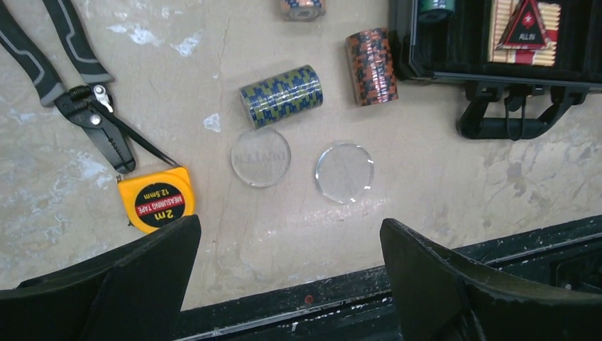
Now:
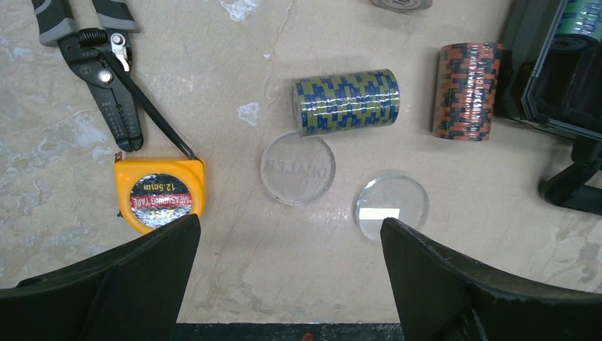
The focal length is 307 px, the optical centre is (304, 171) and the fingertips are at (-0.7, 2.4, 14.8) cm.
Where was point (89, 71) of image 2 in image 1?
[82, 118]
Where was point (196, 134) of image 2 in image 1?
[176, 148]
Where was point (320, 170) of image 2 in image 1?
[279, 154]
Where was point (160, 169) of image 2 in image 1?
[154, 179]
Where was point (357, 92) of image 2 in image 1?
[288, 86]
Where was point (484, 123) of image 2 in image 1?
[390, 86]
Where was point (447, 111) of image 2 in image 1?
[361, 84]
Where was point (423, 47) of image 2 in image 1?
[333, 43]
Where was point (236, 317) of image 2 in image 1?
[243, 291]
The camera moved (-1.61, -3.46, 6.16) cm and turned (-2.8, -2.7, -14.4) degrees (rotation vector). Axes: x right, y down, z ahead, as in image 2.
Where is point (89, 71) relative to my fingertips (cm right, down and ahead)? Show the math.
Same point in image 1: (82, 118)
Lens distortion: small
With the camera's turn undone = (82, 118) rotated by (2.8, 2.7, 14.4) degrees = (122, 53)
Disparity in x = 122 - 89 = 33 px
Pixels from centre = 122 - 304 = -182 px
Depth = (focal length × move right - pixels from centre × move ahead) / disparity = (307 × (-1.61) - (-182) × 6.16) / 33 = (-494.27 - (-1121.12)) / 33 = 626.85 / 33 = 19.0 cm
Right of the camera ≈ -13.5 cm
Down from the camera ≈ -6.3 cm
Offset = (right, down, depth) - fingertips = (-13.5, -6.3, 19.0) - (-0.7, 2.4, 14.8) = (-12.8, -8.7, 4.2) cm
Between the fingers? no
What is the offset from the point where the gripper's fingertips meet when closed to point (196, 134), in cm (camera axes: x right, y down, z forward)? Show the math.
Same point in image 1: (176, 148)
Lens distortion: small
With the camera's turn undone = (176, 148) rotated by (2.8, 2.7, 14.4) degrees = (203, 104)
Disparity in y = 104 - 134 = -30 px
Pixels from centre = 104 - 171 = -67 px
Depth = (focal length × move down - pixels from centre × move ahead) / disparity = (307 × (-3.46) - (-67) × 6.16) / (-30) = (-1062.22 - (-412.72)) / (-30) = -649.5 / (-30) = 21.6 cm
Right of the camera = (x - centre x) × depth / focal length = (196 - 304) × 21.6 / 307 = -7.6 cm
Down from the camera = (y - centre y) × depth / focal length = (134 - 171) × 21.6 / 307 = -2.6 cm
Offset = (right, down, depth) - fingertips = (-7.6, -2.6, 21.6) - (-0.7, 2.4, 14.8) = (-6.9, -5.0, 6.8) cm
Between the fingers? no
